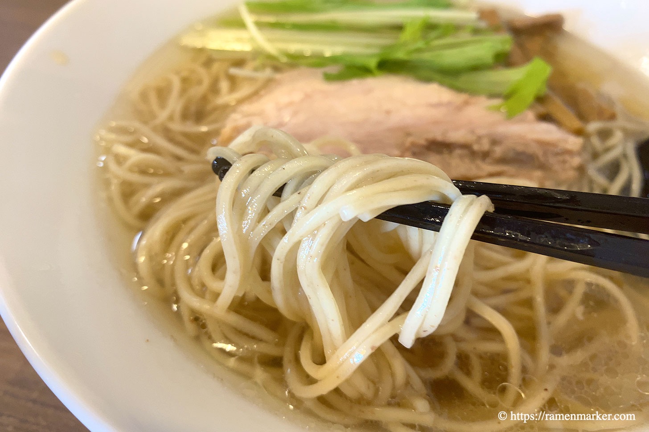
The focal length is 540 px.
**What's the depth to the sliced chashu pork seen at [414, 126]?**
From the viewpoint of this photo, the sliced chashu pork seen at [414, 126] is 14.9 cm away.

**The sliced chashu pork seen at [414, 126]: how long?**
Physically, the sliced chashu pork seen at [414, 126] is about 9.5 cm in length.

